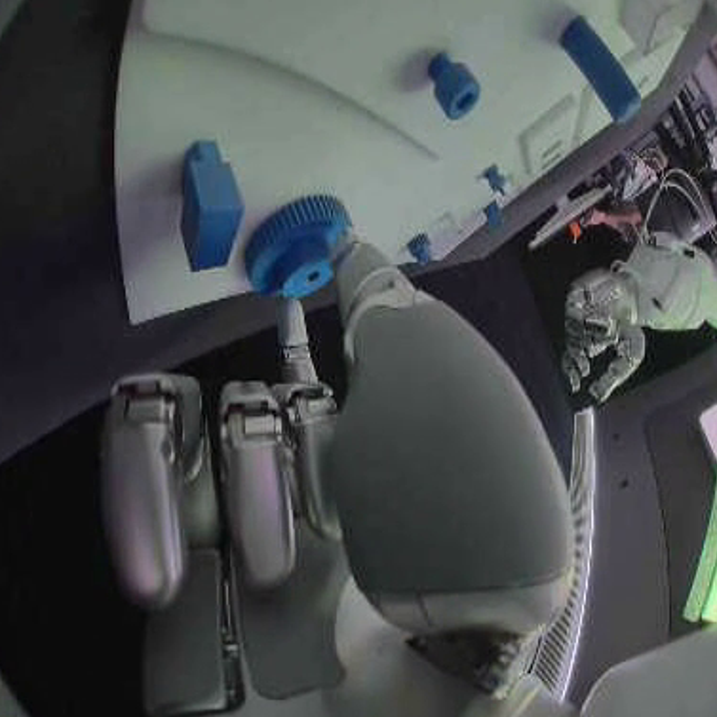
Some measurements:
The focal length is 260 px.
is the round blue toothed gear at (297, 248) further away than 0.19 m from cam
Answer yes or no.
No
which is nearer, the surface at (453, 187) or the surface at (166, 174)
The surface at (166, 174)
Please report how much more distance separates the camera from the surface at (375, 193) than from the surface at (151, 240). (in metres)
Approximately 0.054 m
